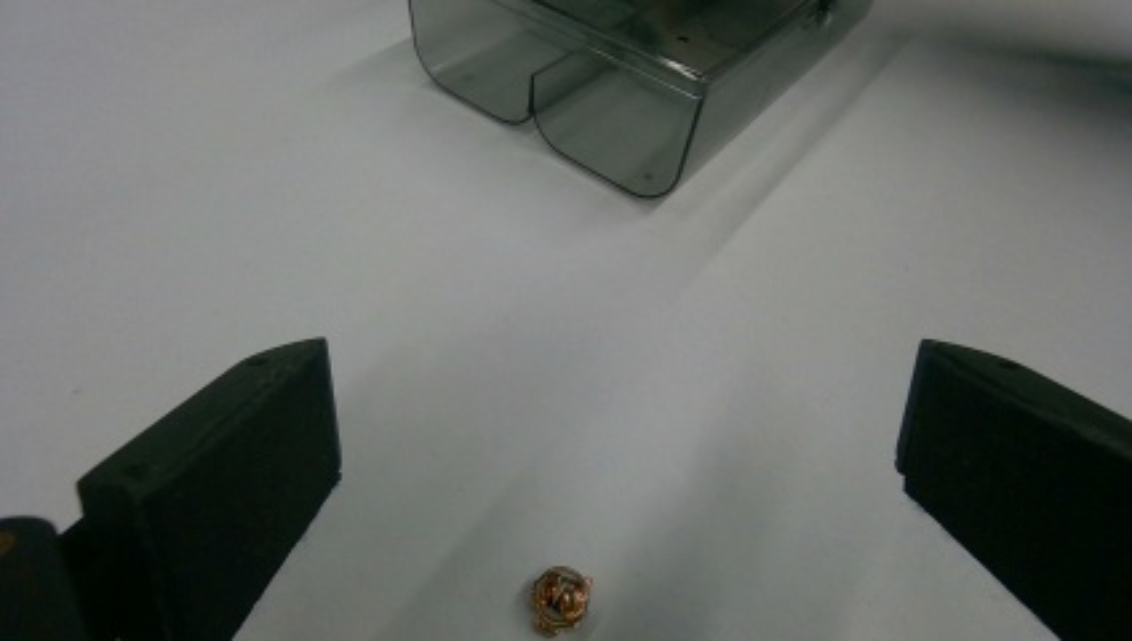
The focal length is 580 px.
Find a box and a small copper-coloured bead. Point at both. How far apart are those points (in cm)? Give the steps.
Box: pixel (628, 100), depth ~ 19.3 cm
Small copper-coloured bead: pixel (561, 602), depth ~ 12.1 cm
Gap across the image ~ 13.4 cm
Depth gap = 19.3 - 12.1 = 7.2 cm
Straight-line distance = sqrt(gap across the image**2 + depth gap**2) = sqrt(13.4**2 + 7.2**2) = 15.2 cm
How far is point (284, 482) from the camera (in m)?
0.075
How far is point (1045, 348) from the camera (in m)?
0.182
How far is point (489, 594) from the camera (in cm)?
12.5
